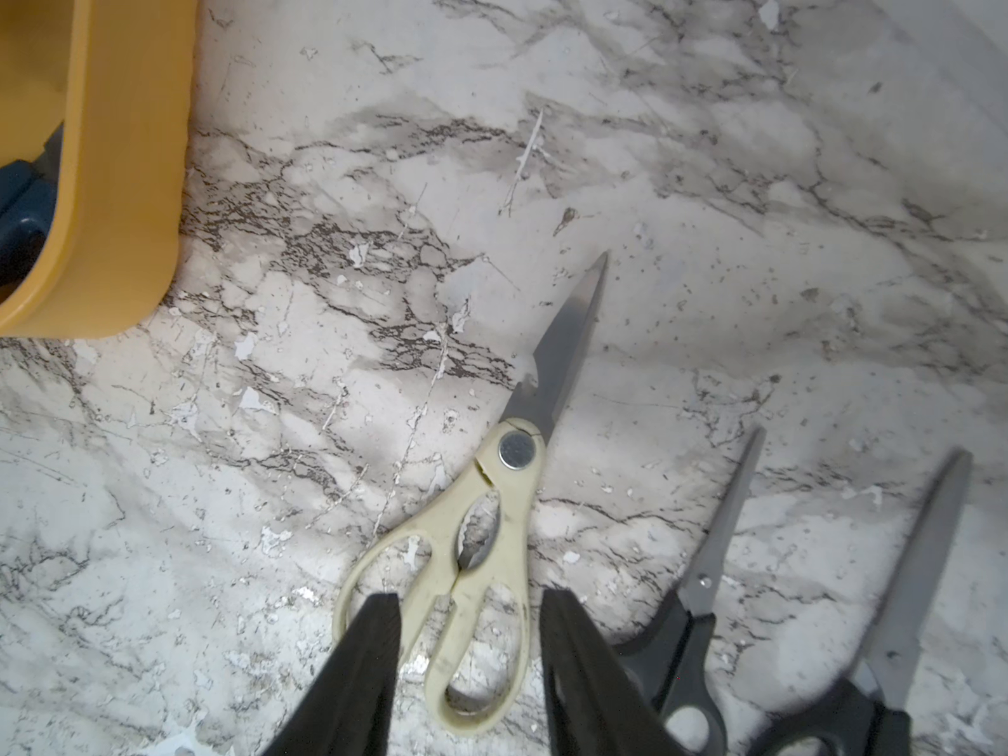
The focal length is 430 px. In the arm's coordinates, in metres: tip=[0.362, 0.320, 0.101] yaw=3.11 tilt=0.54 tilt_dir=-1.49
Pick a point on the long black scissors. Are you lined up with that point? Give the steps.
Long black scissors: at (859, 720)
Spot straight below the gripper: (474, 521)
Gap right in the picture ~ 0.148 m
Gap up in the picture ~ -0.065 m
Picture right, in the arm's axes = (cos(yaw), sin(yaw)) = (cos(3.11), sin(3.11)) = (-1.000, 0.032)
Picture up, in the arm's axes = (-sin(yaw), cos(yaw)) = (-0.032, -1.000)
Move = gap right * picture right + gap up * picture up = 0.148 * (-1.000, 0.032) + (-0.065) * (-0.032, -1.000) = (-0.146, 0.070) m
Target = tip + move = (0.362, 0.320) + (-0.146, 0.070) = (0.216, 0.390) m
Distance to move = sqrt((-0.146)**2 + 0.070**2) = 0.162 m
Lined up (within 0.02 m)? 0.162 >= 0.02, so no
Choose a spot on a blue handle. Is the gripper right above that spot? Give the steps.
Blue handle: at (8, 181)
Spot straight below the gripper: (474, 521)
Gap right in the picture ~ -0.203 m
Gap up in the picture ~ 0.135 m
Picture right, in the arm's axes = (cos(yaw), sin(yaw)) = (cos(3.11), sin(3.11)) = (-1.000, 0.032)
Picture up, in the arm's axes = (-sin(yaw), cos(yaw)) = (-0.032, -1.000)
Move = gap right * picture right + gap up * picture up = -0.203 * (-1.000, 0.032) + 0.135 * (-0.032, -1.000) = (0.199, -0.141) m
Target = tip + move = (0.362, 0.320) + (0.199, -0.141) = (0.561, 0.179) m
Distance to move = sqrt(0.199**2 + (-0.141)**2) = 0.244 m
Lined up (within 0.02 m)? 0.244 >= 0.02, so no
